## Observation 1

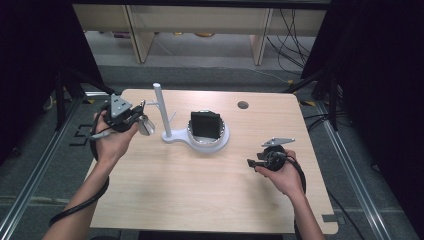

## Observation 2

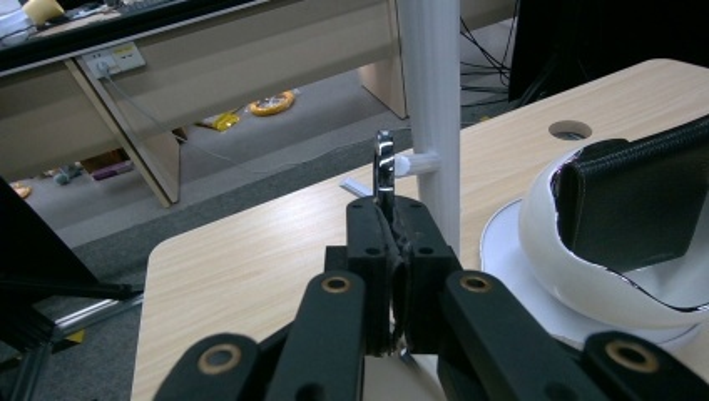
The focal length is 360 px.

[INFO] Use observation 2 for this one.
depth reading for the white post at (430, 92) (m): 0.14
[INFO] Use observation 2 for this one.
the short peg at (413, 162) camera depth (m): 0.15
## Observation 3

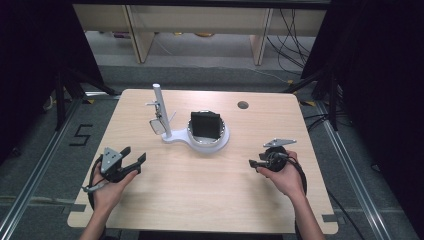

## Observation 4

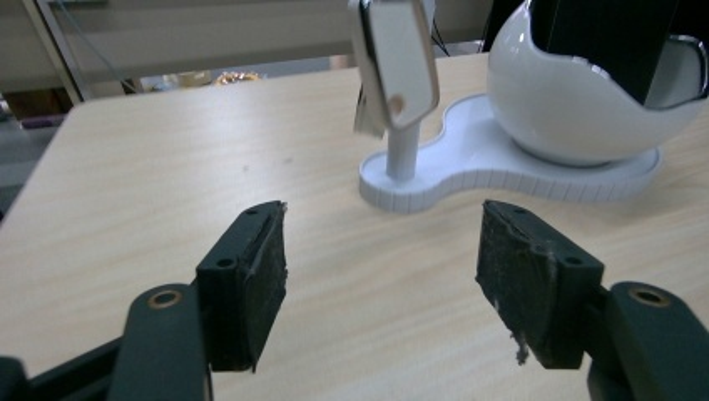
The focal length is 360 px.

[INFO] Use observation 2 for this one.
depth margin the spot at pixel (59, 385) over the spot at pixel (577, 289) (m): 0.93
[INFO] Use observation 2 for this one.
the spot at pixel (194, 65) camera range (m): 1.27
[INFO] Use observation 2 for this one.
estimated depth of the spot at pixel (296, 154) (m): 2.20
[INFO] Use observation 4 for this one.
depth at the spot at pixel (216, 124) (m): 0.33
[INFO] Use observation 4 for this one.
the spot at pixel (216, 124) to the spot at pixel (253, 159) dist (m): 0.08
